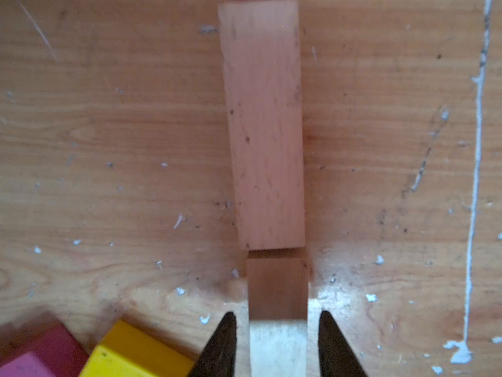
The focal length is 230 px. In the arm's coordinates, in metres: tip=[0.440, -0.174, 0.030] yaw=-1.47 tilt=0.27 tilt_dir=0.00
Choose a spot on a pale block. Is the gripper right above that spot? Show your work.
Pale block: pixel (276, 290)
Going straight down, the gripper lands at: (277, 323)
Error right in the image ≈ 0.000 m
Error up in the image ≈ 0.020 m
Image right, in the arm's axes = (cos(yaw), sin(yaw)) = (cos(-1.47), sin(-1.47)) = (0.101, -0.995)
Image up, in the arm's axes = (-sin(yaw), cos(yaw)) = (0.995, 0.101)
Move = error right * image right + error up * image up = 0.000 * (0.101, -0.995) + 0.020 * (0.995, 0.101) = (0.020, 0.002) m
New position = tip + move = (0.440, -0.174) + (0.020, 0.002) = (0.460, -0.172) m
Distance to move = sqrt(0.020^2 + 0.002^2) = 0.02010 m
Lined up (within 0.02 m)? 0.02010 >= 0.02, so no
